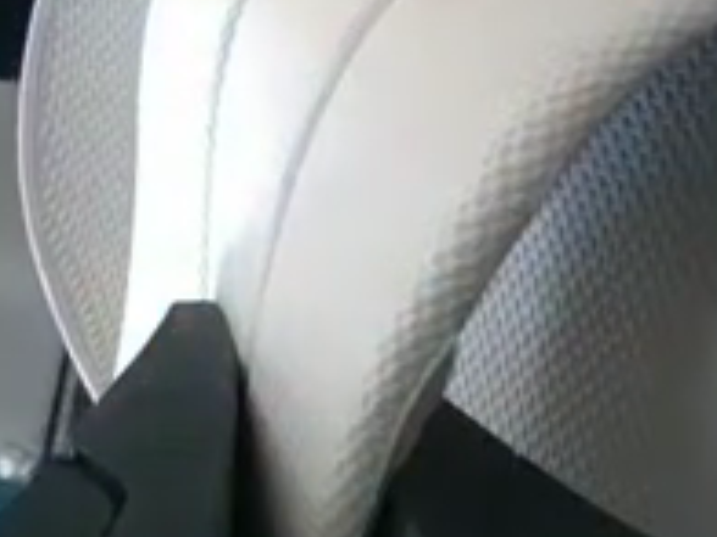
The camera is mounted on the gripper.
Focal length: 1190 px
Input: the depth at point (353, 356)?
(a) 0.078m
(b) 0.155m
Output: (a) 0.078m
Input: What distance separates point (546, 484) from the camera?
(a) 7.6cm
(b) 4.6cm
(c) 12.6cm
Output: (a) 7.6cm
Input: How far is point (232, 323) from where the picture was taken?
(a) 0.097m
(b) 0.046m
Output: (a) 0.097m
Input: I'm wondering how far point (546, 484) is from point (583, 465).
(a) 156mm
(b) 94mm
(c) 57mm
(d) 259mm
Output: (c) 57mm
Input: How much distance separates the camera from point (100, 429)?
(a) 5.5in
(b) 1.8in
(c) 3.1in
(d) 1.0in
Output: (c) 3.1in
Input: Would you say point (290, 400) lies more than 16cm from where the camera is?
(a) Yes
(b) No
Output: (b) No
